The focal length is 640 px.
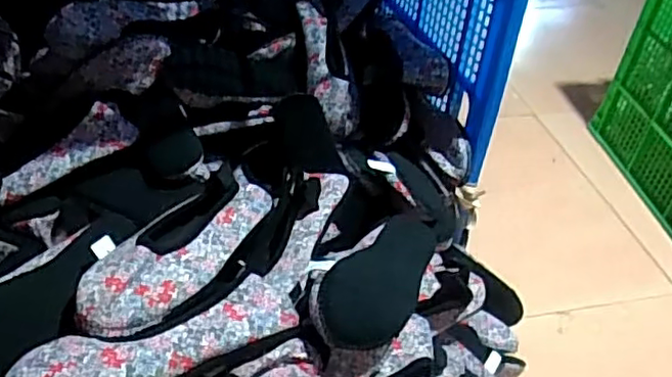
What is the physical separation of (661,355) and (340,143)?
72.2cm

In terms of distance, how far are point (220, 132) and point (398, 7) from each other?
41.3 cm

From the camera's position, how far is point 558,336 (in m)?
1.132

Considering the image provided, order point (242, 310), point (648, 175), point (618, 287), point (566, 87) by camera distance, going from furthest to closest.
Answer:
point (566, 87), point (648, 175), point (618, 287), point (242, 310)

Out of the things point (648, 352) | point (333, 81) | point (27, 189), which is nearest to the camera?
point (27, 189)

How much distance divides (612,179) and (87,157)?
1.279m

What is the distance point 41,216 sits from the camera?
743 millimetres

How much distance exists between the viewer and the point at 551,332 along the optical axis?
3.729 ft

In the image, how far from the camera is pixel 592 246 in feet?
4.694

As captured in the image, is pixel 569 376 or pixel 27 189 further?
pixel 569 376

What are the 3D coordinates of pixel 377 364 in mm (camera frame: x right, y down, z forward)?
(44, 185, 670)

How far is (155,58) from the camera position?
2.817 ft

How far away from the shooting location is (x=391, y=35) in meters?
1.028

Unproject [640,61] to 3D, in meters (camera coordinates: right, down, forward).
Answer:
(0.756, -0.315, 1.577)

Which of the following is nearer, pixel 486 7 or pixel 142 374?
pixel 142 374

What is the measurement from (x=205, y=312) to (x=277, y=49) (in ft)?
1.739

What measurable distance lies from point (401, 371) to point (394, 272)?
10.4 centimetres

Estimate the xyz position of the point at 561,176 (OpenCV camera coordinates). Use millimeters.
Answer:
(547, -30, 1546)

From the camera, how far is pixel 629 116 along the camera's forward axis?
1.596 meters

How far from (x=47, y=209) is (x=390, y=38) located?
0.576 m

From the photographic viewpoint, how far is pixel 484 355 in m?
0.901

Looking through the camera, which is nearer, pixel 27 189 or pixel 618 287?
pixel 27 189

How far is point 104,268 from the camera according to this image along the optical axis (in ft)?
1.928
